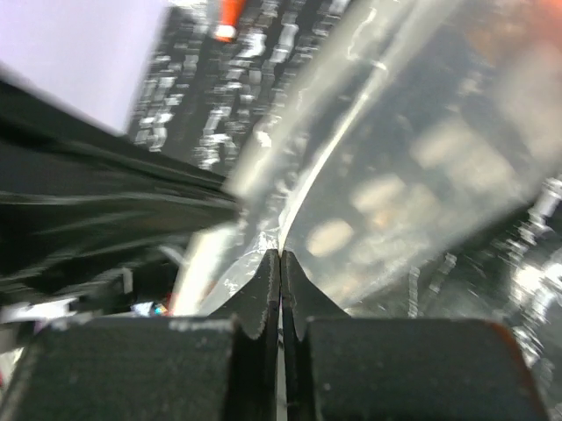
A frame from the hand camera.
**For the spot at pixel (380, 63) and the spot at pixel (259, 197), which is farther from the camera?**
The spot at pixel (259, 197)

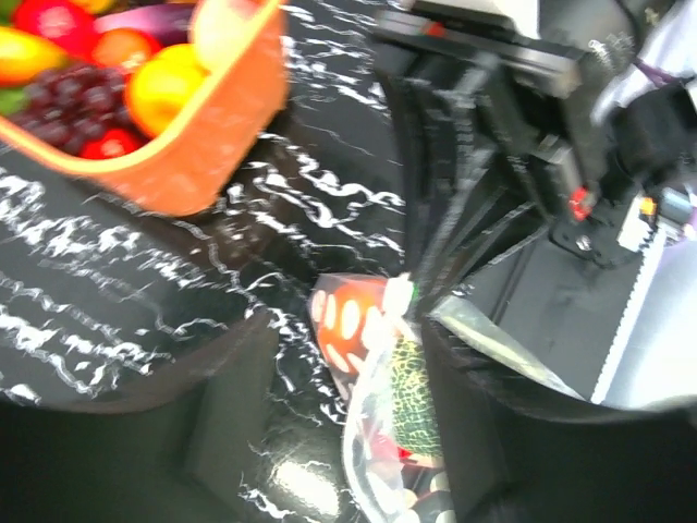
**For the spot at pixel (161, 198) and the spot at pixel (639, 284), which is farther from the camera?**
The spot at pixel (639, 284)

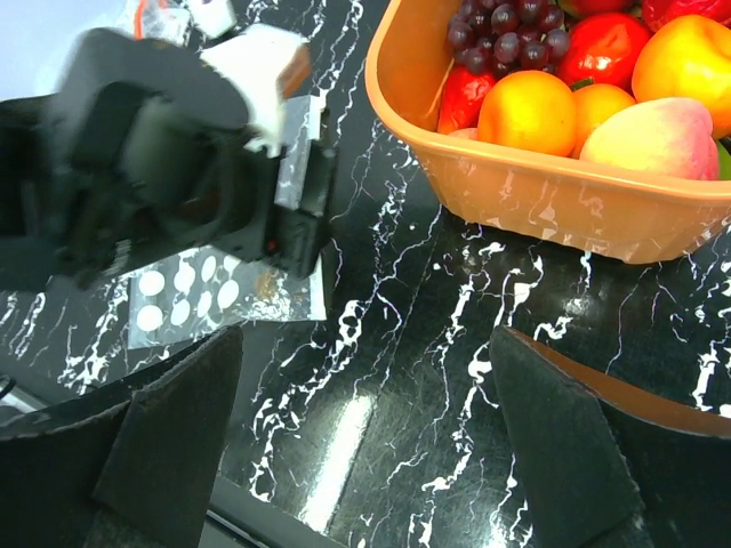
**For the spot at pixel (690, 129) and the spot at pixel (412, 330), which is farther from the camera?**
The spot at pixel (412, 330)

